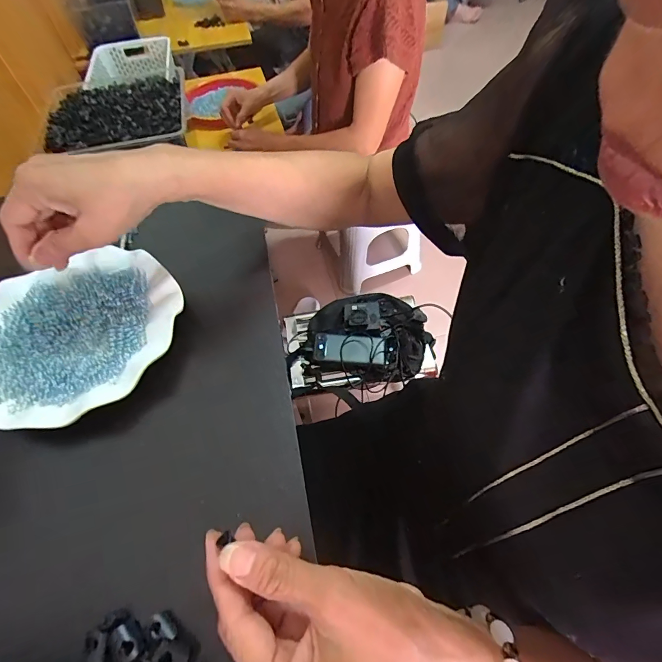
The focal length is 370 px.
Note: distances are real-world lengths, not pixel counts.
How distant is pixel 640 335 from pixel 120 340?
35.7 cm

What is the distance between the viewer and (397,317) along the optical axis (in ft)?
2.655

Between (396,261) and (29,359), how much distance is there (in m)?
1.031

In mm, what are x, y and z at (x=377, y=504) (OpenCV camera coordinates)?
(45, 169, 359)

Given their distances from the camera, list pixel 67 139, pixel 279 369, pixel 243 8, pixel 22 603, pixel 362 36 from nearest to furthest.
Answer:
1. pixel 22 603
2. pixel 279 369
3. pixel 362 36
4. pixel 67 139
5. pixel 243 8

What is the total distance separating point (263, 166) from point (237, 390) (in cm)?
21.3

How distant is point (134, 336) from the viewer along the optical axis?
1.071ft

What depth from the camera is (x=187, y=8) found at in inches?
52.67

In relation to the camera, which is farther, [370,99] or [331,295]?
[331,295]

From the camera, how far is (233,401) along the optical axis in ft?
1.201

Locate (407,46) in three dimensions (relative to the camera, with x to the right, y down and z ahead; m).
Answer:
(0.130, -0.486, 0.631)

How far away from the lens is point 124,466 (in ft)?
1.054

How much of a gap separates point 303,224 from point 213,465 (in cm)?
25.6

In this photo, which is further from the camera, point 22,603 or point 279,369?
point 279,369

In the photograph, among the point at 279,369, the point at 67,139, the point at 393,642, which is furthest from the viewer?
the point at 67,139

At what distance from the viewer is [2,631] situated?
0.799 ft

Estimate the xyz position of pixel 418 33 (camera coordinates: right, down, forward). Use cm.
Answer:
(15.4, -52.6, 65.3)

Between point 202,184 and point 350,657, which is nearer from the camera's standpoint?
point 350,657

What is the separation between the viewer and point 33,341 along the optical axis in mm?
322

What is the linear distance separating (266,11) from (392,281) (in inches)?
39.12

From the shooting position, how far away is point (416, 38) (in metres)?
0.648

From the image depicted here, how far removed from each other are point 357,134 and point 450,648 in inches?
33.49

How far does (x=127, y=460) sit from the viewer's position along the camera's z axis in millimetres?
323
